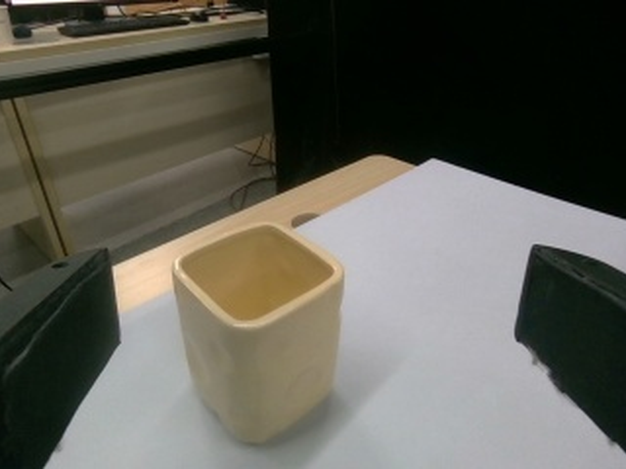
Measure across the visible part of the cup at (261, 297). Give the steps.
Actual span: about 13.0 cm
Endpoints: (249, 226), (284, 430)
Apparent span = sqrt((284 - 249)^2 + (430 - 226)^2) = 207 px
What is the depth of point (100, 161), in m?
1.419
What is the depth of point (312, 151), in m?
1.555
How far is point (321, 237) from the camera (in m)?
0.464
